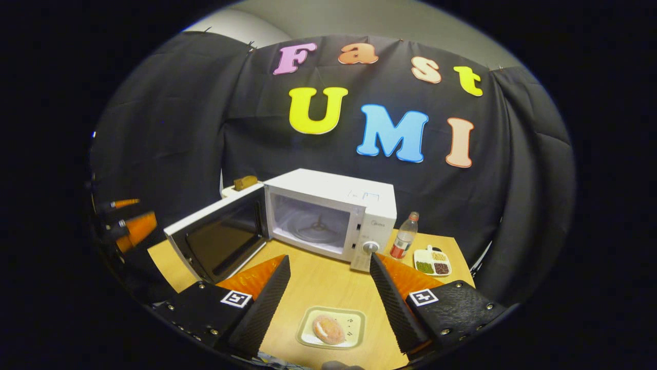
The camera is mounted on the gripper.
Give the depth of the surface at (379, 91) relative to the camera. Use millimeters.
It's roughly 672 mm from the lens.

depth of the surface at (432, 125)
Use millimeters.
Somewhere near 642 mm.

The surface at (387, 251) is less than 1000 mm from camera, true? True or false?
True.

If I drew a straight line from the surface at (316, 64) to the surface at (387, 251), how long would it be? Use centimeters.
I'd say 113.6 cm.

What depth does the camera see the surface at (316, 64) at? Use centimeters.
I'd estimate 69.9 cm.

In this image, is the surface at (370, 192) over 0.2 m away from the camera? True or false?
True.

